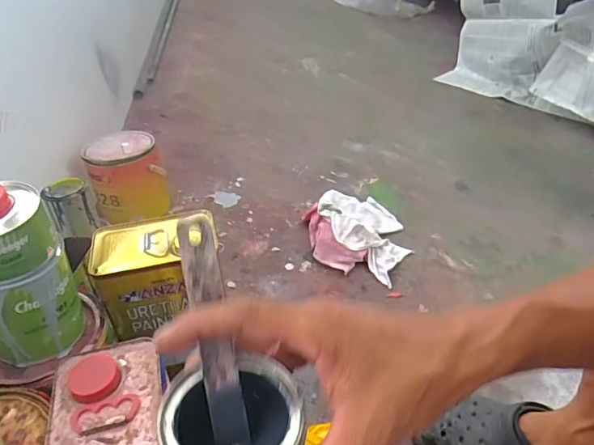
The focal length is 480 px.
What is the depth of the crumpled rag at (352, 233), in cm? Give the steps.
Endpoints: (309, 209), (411, 254)
Physical size ≈ 22.9 cm
Size in pixels = sqrt((411 - 309)^2 + (254 - 209)^2) = 111 px
Distance from the camera = focal length * physical size / size in pixels = 480 * 22.9 / 111 = 99.0 cm
